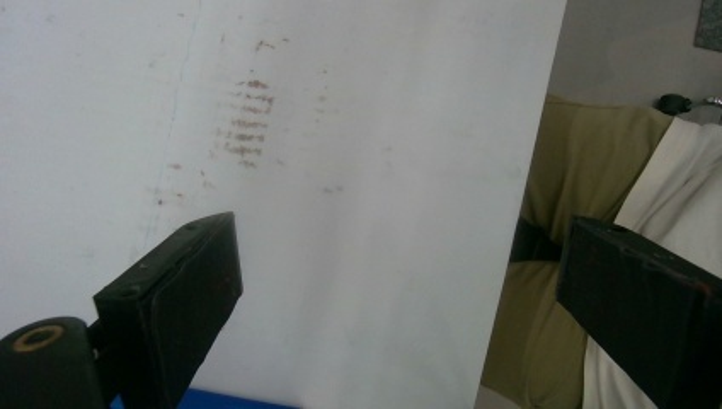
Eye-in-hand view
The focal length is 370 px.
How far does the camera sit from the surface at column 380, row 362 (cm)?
Approximately 30.9 cm.
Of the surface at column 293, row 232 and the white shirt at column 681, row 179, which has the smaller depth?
The surface at column 293, row 232.
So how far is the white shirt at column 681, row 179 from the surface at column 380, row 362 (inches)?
Approximately 14.3 in.
